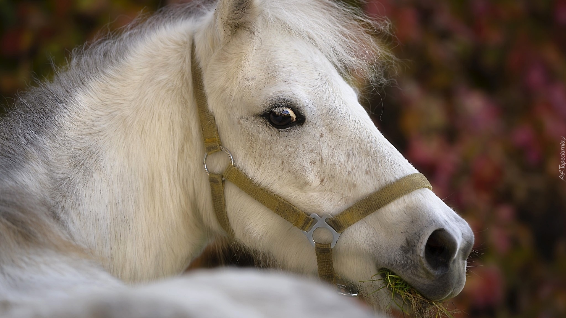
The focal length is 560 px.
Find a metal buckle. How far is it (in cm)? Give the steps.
Pixel: (322, 224)
Endpoints: (311, 217), (337, 240)
Apparent size = √((337 - 311)² + (240 - 217)²) = 35 px
True size ≈ 4.2 cm
Distance from the camera = focal length × true size / apparent size = 560 × 4.2 / 35 = 67.2 cm
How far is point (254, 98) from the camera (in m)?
0.680
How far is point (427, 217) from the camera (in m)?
0.637
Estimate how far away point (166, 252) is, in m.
0.704
